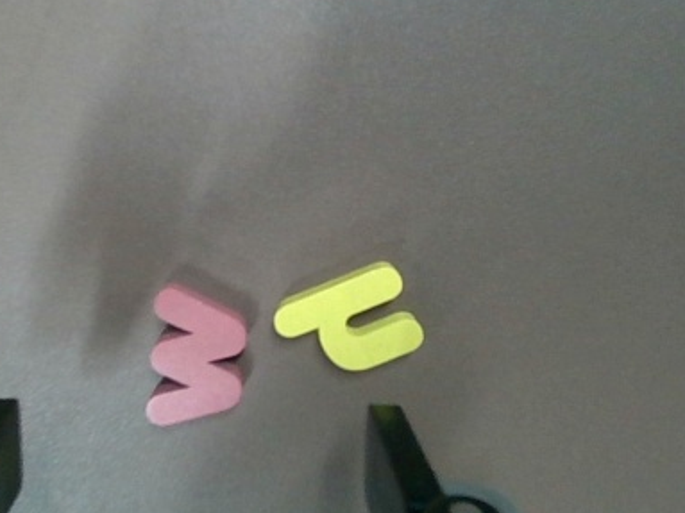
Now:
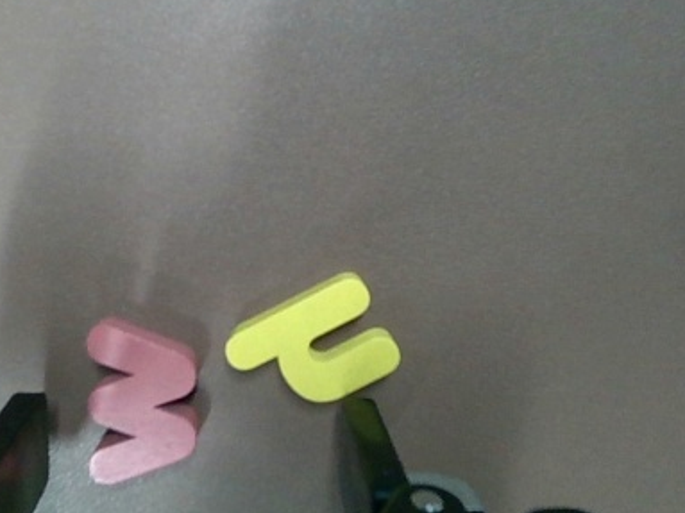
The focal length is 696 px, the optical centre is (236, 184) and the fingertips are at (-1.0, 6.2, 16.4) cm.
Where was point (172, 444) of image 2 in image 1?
[220, 395]
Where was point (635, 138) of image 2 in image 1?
[642, 169]
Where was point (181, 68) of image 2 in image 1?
[255, 71]
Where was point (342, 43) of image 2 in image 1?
[397, 63]
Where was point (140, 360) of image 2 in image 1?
[198, 321]
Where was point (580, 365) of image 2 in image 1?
[577, 360]
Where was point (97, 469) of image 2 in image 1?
[153, 411]
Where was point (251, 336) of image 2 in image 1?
[296, 309]
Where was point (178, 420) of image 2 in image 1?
[227, 375]
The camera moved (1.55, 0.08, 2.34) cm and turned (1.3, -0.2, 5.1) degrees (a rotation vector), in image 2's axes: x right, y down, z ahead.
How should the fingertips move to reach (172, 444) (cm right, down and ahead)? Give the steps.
Same point in image 1: (220, 395)
Lens distortion: small
Without the rotation = (220, 395) rotated by (-1.3, 0.2, -5.1) degrees = (242, 413)
Disparity in x = 242 − 172 = 70 px
Pixels from centre = 242 − 236 = 6 px
Depth = (focal length × move right − pixels from centre × move ahead) ÷ disparity = (696 × 1.55 − 6 × 2.34) ÷ 70 = (1078.8 − 14.04) ÷ 70 = 1064.76 ÷ 70 = 15.2 cm
Right of the camera = (x − centre x) × depth ÷ focal length = (172 − 236) × 15.2 ÷ 696 = -1.4 cm
Down from the camera = (y − centre y) × depth ÷ focal length = (444 − 184) × 15.2 ÷ 696 = 5.7 cm
Offset = (right, down, depth) − fingertips = (-1.4, 5.7, 15.2) − (-1.0, 6.2, 16.4) = (-0.4, -0.5, -1.2) cm
Between the fingers? yes
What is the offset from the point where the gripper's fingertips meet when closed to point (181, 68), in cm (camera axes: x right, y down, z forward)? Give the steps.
Same point in image 1: (255, 71)
Lens distortion: small
Without the rotation = (255, 71) rotated by (-1.3, 0.2, -5.1) degrees = (248, 86)
Disparity in x = 248 − 181 = 67 px
Pixels from centre = 248 − 236 = 12 px
Depth = (focal length × move right − pixels from centre × move ahead) ÷ disparity = (696 × 1.55 − 12 × 2.34) ÷ 67 = (1078.8 − 28.08) ÷ 67 = 1050.72 ÷ 67 = 15.7 cm
Right of the camera = (x − centre x) × depth ÷ focal length = (181 − 236) × 15.7 ÷ 696 = -1.2 cm
Down from the camera = (y − centre y) × depth ÷ focal length = (68 − 184) × 15.7 ÷ 696 = -2.6 cm
Offset = (right, down, depth) − fingertips = (-1.2, -2.6, 15.7) − (-1.0, 6.2, 16.4) = (-0.2, -8.8, -0.7) cm
Between the fingers? no
